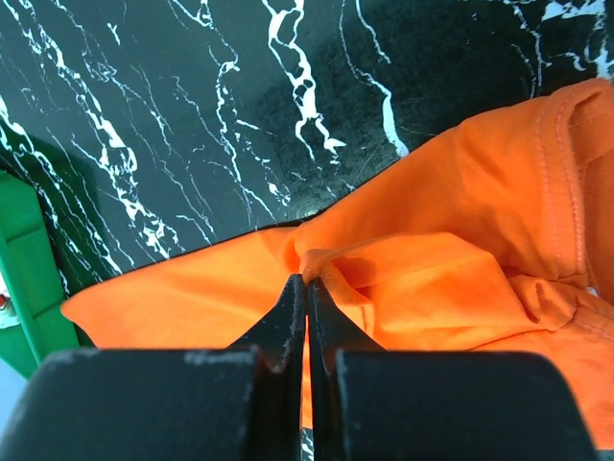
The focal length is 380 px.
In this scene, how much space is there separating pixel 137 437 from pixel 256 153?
9.15 inches

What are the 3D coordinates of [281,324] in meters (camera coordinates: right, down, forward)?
(-0.007, 0.023, 0.095)

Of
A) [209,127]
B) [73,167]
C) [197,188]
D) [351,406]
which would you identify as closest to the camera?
[351,406]

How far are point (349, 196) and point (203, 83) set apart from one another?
12.5cm

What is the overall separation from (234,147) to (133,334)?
1.076 ft

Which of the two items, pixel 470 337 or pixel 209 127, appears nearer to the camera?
pixel 470 337

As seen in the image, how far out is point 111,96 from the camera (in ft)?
0.98

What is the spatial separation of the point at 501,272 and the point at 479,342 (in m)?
0.05

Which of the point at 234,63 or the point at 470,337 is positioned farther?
the point at 234,63

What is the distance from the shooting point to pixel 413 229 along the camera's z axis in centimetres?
20.6

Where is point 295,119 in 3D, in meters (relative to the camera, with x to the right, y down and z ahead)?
(-0.010, -0.069, 0.225)

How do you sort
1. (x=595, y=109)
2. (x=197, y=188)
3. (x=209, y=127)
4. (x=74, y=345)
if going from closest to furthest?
(x=595, y=109)
(x=209, y=127)
(x=197, y=188)
(x=74, y=345)

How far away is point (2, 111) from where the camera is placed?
0.40 meters

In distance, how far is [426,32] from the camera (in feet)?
0.56

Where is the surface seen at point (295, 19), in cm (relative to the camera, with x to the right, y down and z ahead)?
(-0.8, -11.5, 19.9)

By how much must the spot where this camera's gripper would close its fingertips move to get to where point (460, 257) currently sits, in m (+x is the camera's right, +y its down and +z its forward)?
(0.075, -0.008, 0.033)

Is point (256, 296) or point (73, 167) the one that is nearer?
point (256, 296)

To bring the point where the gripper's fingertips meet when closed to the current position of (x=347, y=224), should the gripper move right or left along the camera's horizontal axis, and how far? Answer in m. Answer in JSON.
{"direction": "right", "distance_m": 0.023}

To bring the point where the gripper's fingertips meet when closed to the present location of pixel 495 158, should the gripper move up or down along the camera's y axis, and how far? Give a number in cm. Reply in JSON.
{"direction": "up", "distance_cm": 5.2}

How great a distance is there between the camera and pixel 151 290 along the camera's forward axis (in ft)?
1.27

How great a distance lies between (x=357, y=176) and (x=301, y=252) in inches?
2.37

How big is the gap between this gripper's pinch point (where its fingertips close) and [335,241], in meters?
0.08

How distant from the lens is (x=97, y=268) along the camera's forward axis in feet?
1.45

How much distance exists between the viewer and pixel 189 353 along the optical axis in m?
0.03

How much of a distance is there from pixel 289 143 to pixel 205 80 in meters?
0.07

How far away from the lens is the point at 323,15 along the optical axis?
0.19 m

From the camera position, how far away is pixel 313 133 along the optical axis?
0.731 ft
